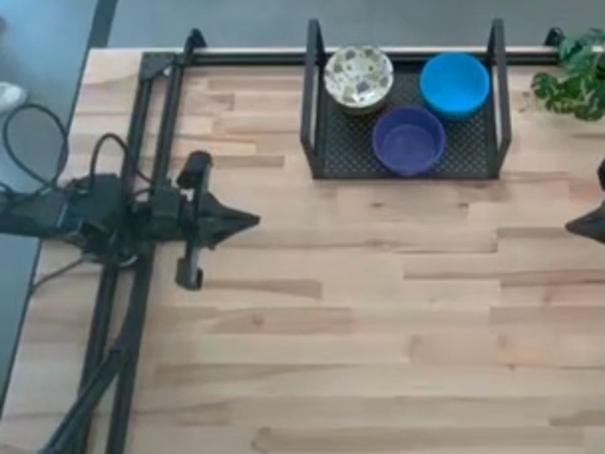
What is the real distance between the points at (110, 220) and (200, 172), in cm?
12.9
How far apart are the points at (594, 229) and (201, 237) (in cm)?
52.2
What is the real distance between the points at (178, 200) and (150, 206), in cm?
7.1
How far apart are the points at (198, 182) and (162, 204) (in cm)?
8.6
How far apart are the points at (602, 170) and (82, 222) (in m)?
0.719
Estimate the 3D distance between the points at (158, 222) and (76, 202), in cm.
10.0
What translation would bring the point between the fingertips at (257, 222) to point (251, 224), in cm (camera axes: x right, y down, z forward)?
-0.7, 0.2, -0.7
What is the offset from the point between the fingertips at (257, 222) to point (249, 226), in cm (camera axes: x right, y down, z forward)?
-0.9, 0.5, -0.7
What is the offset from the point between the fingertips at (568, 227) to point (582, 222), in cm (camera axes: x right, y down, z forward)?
1.8, -0.9, -0.5
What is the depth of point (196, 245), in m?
0.850
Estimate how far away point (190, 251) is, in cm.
85.1
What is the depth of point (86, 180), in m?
0.790
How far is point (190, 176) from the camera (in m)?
0.865
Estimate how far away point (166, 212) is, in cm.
79.4
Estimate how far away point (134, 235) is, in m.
0.851
